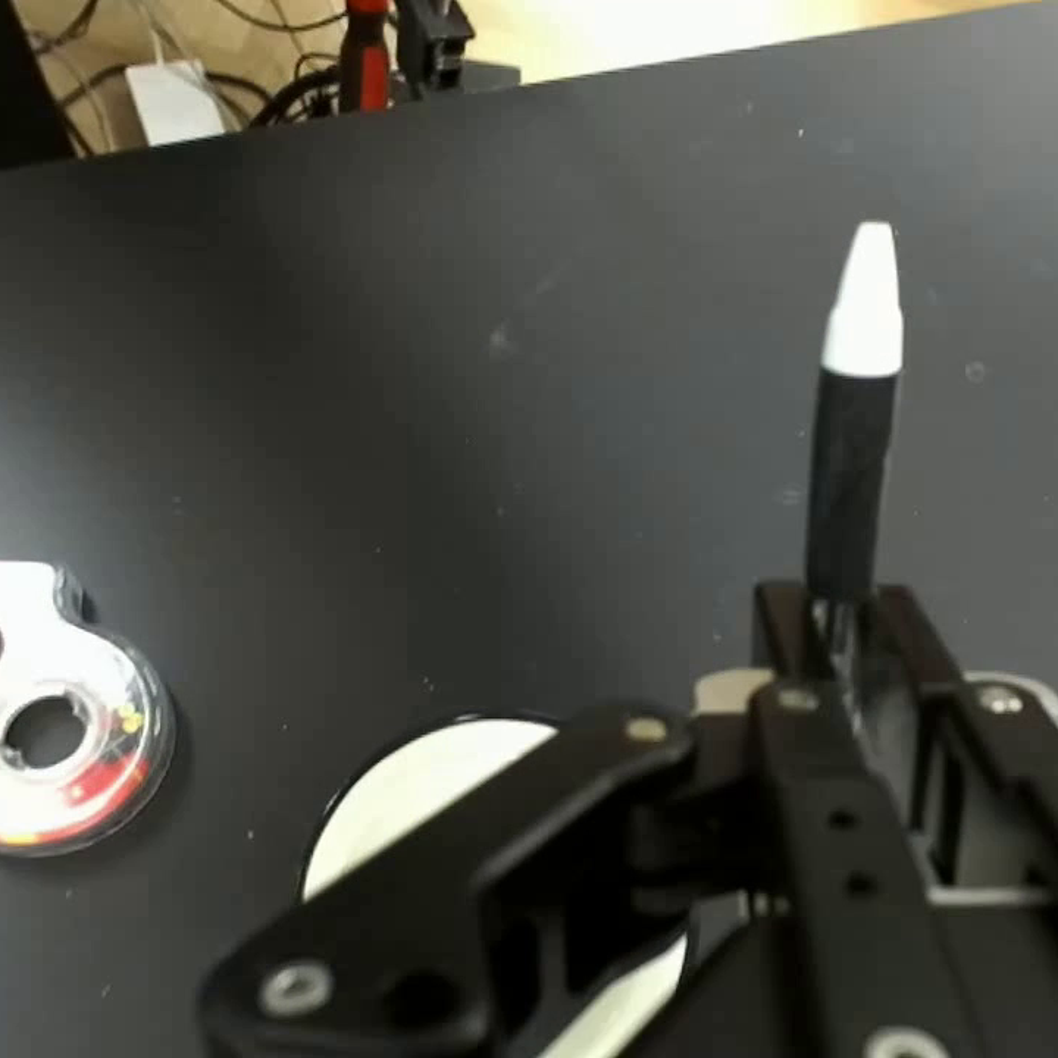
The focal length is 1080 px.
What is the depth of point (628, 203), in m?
0.464
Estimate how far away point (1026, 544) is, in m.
0.443
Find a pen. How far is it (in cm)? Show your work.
Position in the image: (860, 362)
Edge pixels: (813, 433), (889, 443)
Apparent size = √((889 − 813)² + (443 − 433)²) = 77 px
Real size ≈ 1.1 cm
Distance from the camera = focal length × real size / apparent size = 1080 × 1.1 / 77 = 15.4 cm
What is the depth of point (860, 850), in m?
0.094
